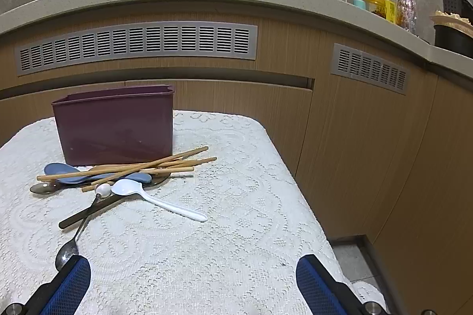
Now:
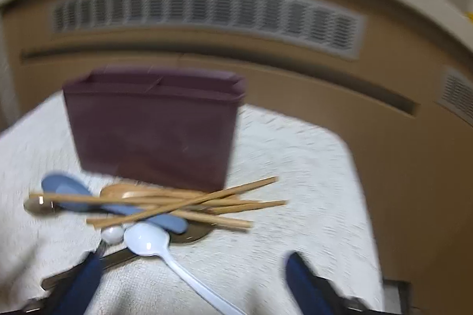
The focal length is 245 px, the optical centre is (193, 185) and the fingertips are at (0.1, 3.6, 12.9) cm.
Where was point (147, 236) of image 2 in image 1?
[127, 185]
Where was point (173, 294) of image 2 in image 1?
[152, 214]
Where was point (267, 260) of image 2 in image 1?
[209, 188]
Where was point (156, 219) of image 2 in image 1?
[131, 176]
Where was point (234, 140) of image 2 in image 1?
[174, 130]
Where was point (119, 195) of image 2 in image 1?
[102, 169]
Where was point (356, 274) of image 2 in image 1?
[276, 188]
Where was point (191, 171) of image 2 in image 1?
[148, 152]
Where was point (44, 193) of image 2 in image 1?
[47, 176]
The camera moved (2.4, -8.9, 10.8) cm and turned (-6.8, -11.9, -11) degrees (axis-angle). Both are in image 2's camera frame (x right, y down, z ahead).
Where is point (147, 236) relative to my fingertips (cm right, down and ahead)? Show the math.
In image 1: (127, 185)
Lens distortion: small
Without the rotation = (127, 185) rotated by (6.8, 11.9, 11) degrees = (183, 149)
Shift in y = 149 - 236 = -87 px
Pixels from centre = 149 - 185 = -36 px
Depth = (focal length × move down - pixels from centre × move ahead) / shift = (245 × (-8.9) - (-36) × 10.8) / (-87) = (-2180.5 - (-388.8)) / (-87) = -1791.7 / (-87) = 20.6 cm
Right of the camera ≈ -4.0 cm
Down from the camera ≈ 4.5 cm
From the fingertips = (right, down, depth) - fingertips = (-4.0, 4.5, 20.6) - (0.1, 3.6, 12.9) = (-4.1, 0.9, 7.7) cm
Would the fingertips close on that exact spot? no
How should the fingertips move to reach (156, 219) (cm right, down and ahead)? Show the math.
In image 1: (131, 176)
Lens distortion: small
Without the rotation = (131, 176) rotated by (6.8, 11.9, 11) degrees = (188, 141)
Shift in y = 141 - 219 = -78 px
Pixels from centre = 141 - 185 = -44 px
Depth = (focal length × move down - pixels from centre × move ahead) / shift = (245 × (-8.9) - (-44) × 10.8) / (-78) = (-2180.5 - (-475.2)) / (-78) = -1705.3 / (-78) = 21.9 cm
Right of the camera = (x - centre x) × depth / focal length = (156 - 193) × 21.9 / 245 = -3.3 cm
Down from the camera = (y - centre y) × depth / focal length = (219 - 185) × 21.9 / 245 = 3.0 cm
From the fingertips = (right, down, depth) - fingertips = (-3.3, 3.0, 21.9) - (0.1, 3.6, 12.9) = (-3.4, -0.6, 9.0) cm
Would the fingertips close on that exact spot? no
